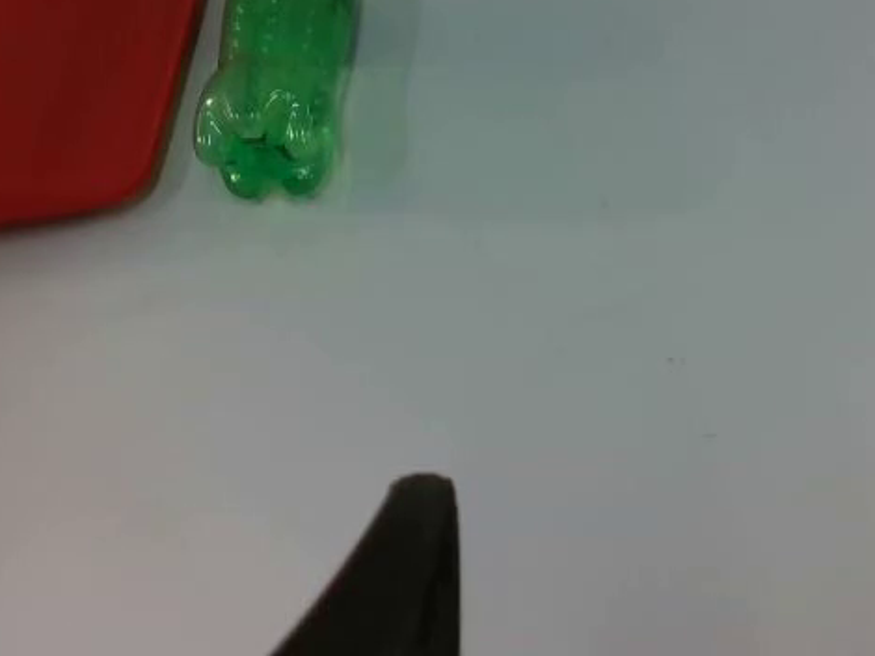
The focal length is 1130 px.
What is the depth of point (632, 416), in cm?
43.5
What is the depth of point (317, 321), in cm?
47.0
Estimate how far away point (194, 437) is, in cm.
43.6
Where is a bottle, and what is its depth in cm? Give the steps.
Location: (267, 129)
Opposite edges: (226, 9), (352, 27)
Apparent size = sqrt((352 - 226)^2 + (27 - 9)^2) = 127 px
True size: about 5.8 cm
Depth = focal length * true size / apparent size = 1130 * 5.8 / 127 = 51.6 cm
